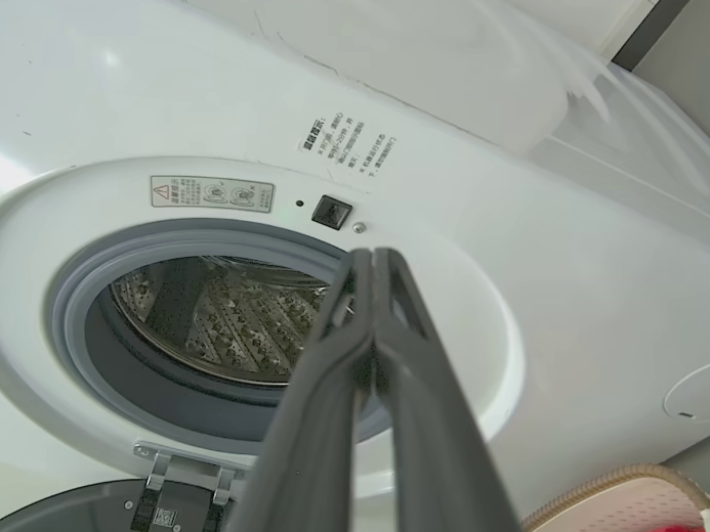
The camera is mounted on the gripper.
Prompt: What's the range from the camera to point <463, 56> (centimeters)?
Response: It's roughly 38.4 cm from the lens.

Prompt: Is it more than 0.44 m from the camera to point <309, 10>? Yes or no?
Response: No

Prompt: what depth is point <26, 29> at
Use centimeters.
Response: The camera is 24.4 cm from point <26, 29>.

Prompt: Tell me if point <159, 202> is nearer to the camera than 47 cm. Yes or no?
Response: Yes

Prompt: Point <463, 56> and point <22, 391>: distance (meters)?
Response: approx 0.523 m

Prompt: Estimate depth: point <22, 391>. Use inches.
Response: The depth is 20.0 in.

